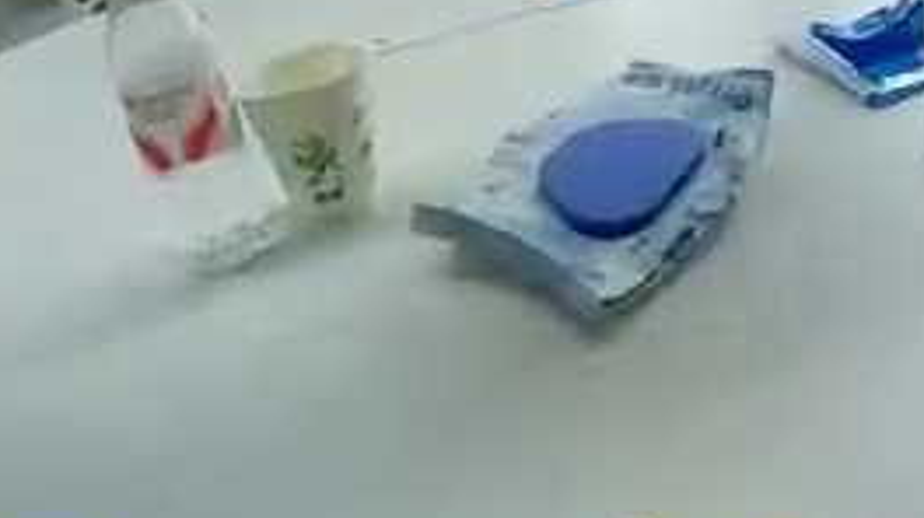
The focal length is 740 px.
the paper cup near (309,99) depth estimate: 359 millimeters
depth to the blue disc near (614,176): 355 millimeters
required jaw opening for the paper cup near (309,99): 57 millimeters
